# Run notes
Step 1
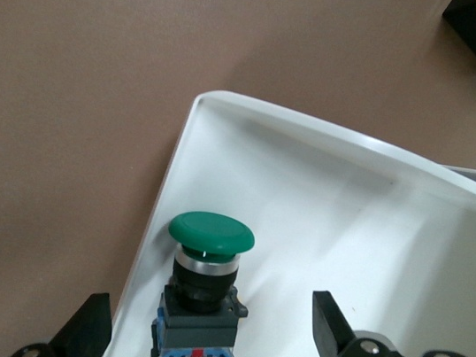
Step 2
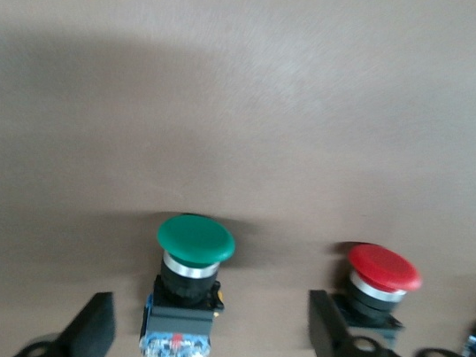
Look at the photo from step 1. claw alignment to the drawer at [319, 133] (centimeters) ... 4.4 to the right, 7.8 up
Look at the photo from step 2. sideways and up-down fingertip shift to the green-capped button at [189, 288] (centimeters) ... 1.0 to the left, 0.5 up
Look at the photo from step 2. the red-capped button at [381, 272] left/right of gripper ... right
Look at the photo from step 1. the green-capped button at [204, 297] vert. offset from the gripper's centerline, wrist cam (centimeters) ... 1.0 up
